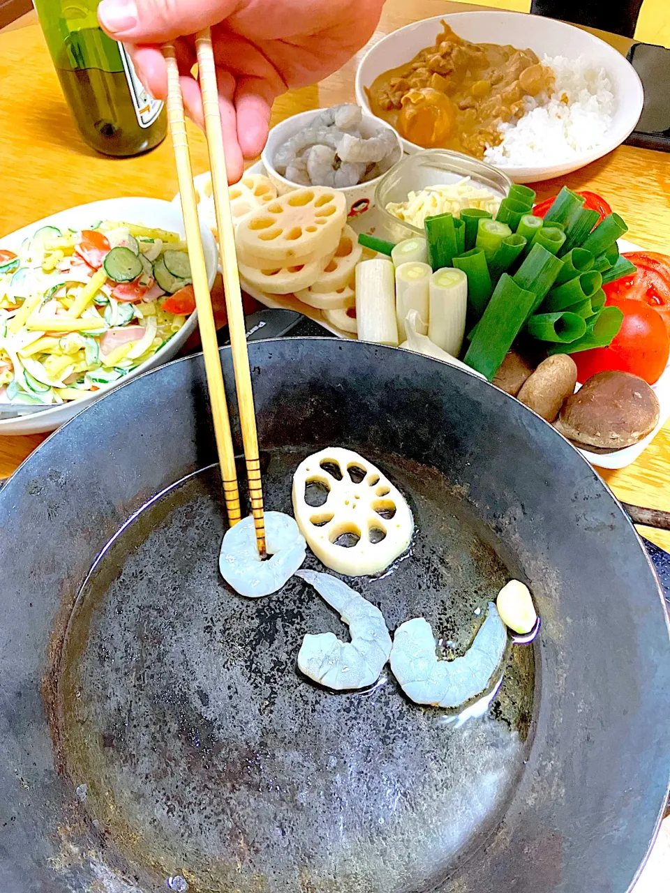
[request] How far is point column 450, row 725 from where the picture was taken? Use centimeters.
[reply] approximately 42.5 cm
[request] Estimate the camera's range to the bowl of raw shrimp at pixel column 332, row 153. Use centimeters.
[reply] approximately 60.9 cm
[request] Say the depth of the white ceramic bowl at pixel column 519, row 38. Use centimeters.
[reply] approximately 74.8 cm
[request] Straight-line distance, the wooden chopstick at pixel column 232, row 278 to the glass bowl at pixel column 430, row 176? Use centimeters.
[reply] approximately 22.7 cm
